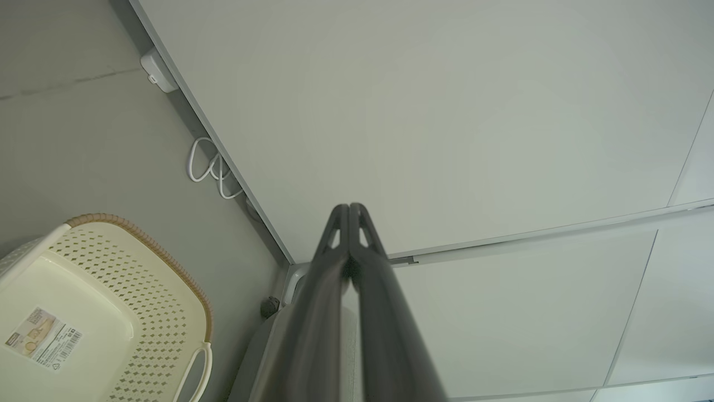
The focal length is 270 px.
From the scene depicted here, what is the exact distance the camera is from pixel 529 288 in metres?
0.947

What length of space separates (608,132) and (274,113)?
2.676 ft

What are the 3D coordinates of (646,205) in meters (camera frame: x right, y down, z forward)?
(0.839, 0.039, 0.753)

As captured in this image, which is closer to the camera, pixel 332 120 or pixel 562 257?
pixel 332 120

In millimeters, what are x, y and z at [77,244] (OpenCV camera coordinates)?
(-404, 76, 375)

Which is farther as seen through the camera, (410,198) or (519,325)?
(519,325)

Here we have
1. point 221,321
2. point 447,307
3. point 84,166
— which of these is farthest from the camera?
point 447,307

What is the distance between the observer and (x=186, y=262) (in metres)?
0.626

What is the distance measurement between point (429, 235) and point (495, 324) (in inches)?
21.34

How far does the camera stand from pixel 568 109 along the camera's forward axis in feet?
2.033

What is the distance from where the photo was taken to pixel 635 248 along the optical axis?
0.812 meters

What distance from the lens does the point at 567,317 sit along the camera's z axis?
3.302ft

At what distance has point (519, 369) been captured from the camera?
4.012ft

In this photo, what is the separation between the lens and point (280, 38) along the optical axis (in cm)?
57.2

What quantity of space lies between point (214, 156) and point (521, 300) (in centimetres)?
114.7

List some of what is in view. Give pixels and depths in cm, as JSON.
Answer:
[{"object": "basket", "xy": [106, 312], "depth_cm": 43.4}]

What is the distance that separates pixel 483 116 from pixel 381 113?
24.3cm

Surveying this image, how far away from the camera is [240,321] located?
75.6cm
